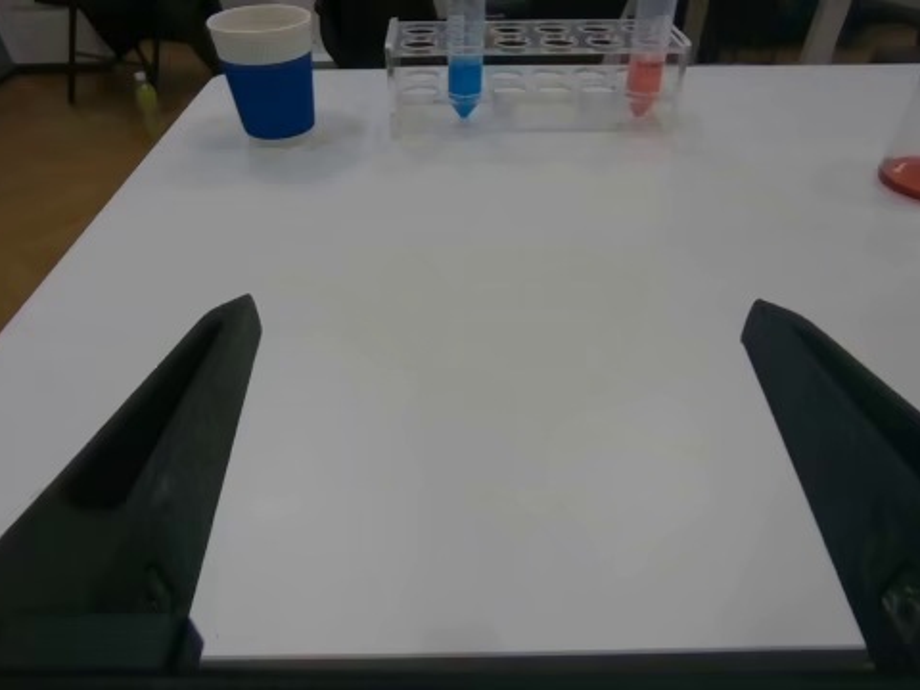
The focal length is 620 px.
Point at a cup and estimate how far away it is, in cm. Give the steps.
Position in the image: (253, 54)
Edge pixels: (224, 73), (310, 71)
Apparent size = √((310 − 224)² + (73 − 71)²) = 86 px
True size ≈ 6.4 cm
Distance from the camera = focal length × true size ÷ apparent size = 620 × 6.4 ÷ 86 = 46.1 cm
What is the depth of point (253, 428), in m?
0.284
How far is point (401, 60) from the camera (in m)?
0.523
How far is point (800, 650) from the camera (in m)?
0.207
